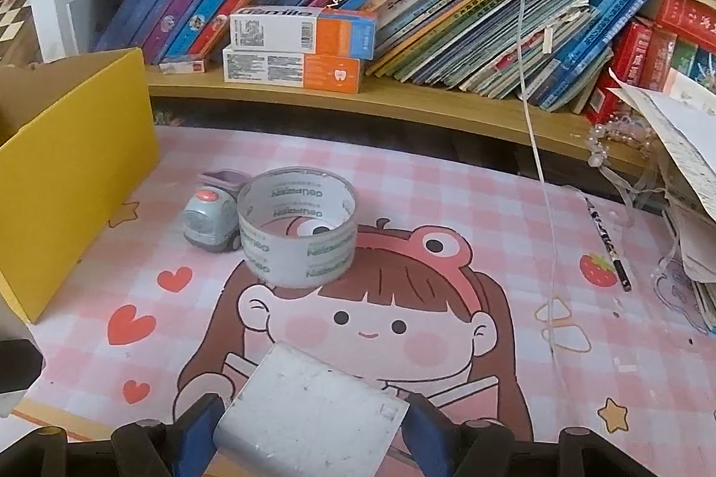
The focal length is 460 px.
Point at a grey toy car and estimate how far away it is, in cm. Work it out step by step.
Position in the image: (210, 218)
Opposite edges: (187, 205), (236, 213)
Apparent size = √((236 - 187)² + (213 - 205)²) = 50 px
Physical size ≈ 3.6 cm
Distance from the camera = focal length × physical size / apparent size = 460 × 3.6 / 50 = 33.1 cm
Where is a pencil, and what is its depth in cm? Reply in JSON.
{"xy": [608, 245], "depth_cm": 34.3}
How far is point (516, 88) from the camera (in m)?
0.446
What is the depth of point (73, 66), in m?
0.345
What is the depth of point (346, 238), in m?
0.290
